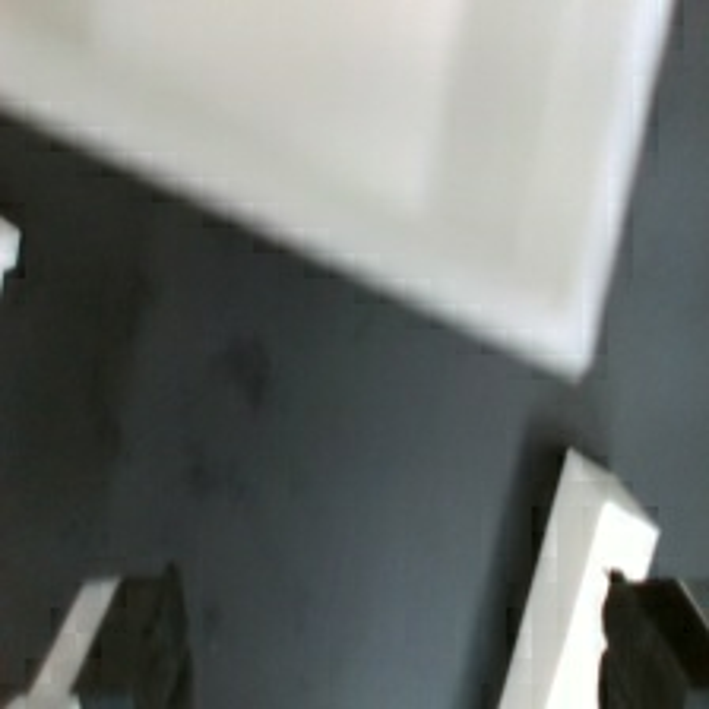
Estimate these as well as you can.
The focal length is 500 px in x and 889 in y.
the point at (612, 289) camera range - 19 cm
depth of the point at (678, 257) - 19 cm
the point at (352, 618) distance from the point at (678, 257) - 15 cm
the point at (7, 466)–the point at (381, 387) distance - 15 cm
